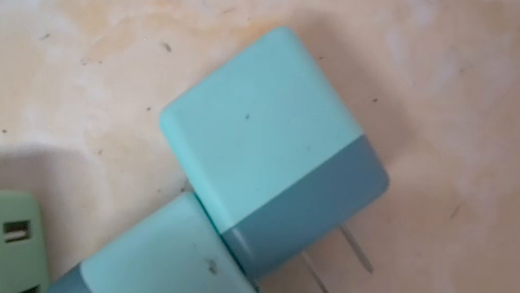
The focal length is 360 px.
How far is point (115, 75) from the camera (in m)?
0.112
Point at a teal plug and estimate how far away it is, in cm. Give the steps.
Pixel: (273, 150)
Endpoints: (199, 199), (342, 103)
Apparent span = sqrt((342 - 199)^2 + (199 - 103)^2) = 172 px
Actual span ≈ 4.0 cm
Depth = focal length * actual span / apparent span = 360 * 4.0 / 172 = 8.4 cm
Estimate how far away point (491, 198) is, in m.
0.107
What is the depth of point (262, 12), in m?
0.110
